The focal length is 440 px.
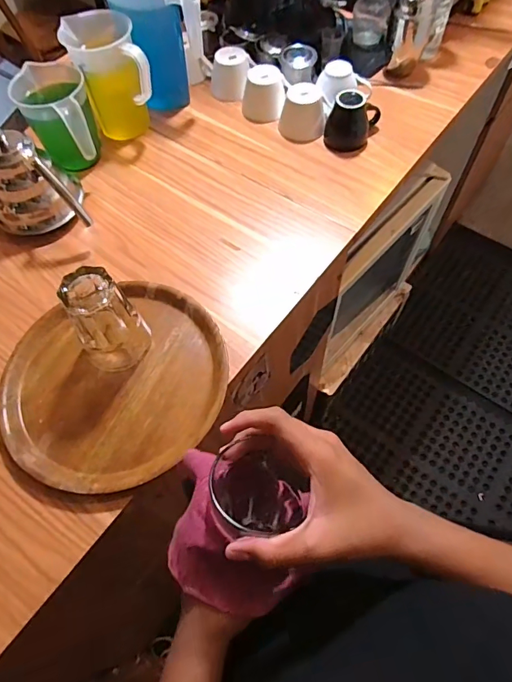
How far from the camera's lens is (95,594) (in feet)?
2.954

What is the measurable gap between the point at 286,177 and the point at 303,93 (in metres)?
0.173

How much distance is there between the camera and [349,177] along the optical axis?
74.4 centimetres

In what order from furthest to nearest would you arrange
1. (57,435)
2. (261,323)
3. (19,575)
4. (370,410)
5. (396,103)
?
1. (370,410)
2. (396,103)
3. (261,323)
4. (57,435)
5. (19,575)

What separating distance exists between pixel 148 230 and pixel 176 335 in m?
0.209

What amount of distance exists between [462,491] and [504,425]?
28.3 cm

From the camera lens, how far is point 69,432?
1.802ft

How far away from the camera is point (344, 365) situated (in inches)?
51.38

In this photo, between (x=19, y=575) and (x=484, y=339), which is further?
(x=484, y=339)

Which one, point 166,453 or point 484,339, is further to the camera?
point 484,339

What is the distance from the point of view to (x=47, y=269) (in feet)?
2.235

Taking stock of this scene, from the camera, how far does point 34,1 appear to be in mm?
2058

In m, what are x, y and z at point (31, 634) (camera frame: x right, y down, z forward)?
(-0.378, 0.494, 0.737)

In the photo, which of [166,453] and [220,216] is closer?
[166,453]

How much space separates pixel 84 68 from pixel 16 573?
731 mm

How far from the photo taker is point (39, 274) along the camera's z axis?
2.231ft

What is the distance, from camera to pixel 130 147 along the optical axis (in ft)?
2.644

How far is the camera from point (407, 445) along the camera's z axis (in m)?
1.462

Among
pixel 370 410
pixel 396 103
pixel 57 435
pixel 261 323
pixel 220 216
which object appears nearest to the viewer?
pixel 57 435

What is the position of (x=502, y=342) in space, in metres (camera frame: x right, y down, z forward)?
(0.919, 0.007, 1.631)

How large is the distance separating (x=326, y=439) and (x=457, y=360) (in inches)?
56.97

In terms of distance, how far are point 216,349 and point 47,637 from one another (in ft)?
2.049

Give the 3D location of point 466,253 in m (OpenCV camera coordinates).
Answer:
(0.898, -0.374, 1.868)
